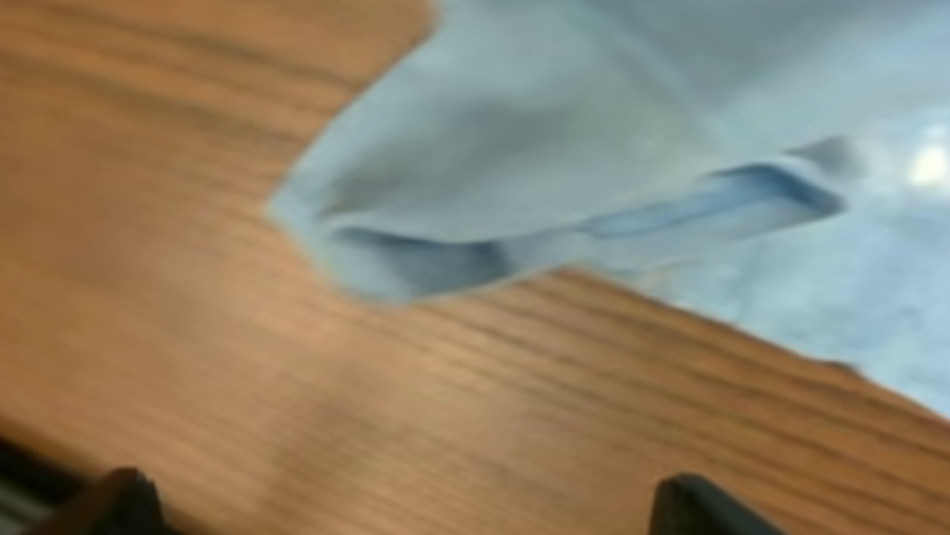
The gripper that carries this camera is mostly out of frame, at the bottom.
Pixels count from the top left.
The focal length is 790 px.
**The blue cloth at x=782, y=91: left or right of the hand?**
Right

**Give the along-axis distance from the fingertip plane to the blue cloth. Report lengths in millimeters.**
About 129 millimetres

